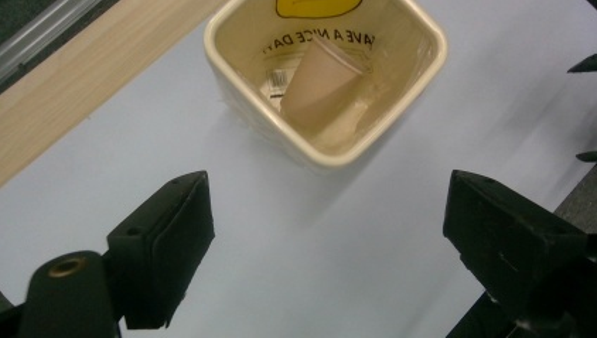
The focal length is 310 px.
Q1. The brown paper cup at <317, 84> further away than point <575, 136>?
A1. No.

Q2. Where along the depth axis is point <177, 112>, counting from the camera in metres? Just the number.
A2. 0.374

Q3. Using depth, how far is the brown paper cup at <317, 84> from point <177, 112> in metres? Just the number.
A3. 0.179

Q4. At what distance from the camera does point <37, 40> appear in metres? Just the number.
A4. 1.030

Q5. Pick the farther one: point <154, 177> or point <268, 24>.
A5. point <154, 177>

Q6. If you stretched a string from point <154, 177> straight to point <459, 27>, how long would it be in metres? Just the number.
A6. 0.443

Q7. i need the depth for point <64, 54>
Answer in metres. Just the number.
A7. 0.392

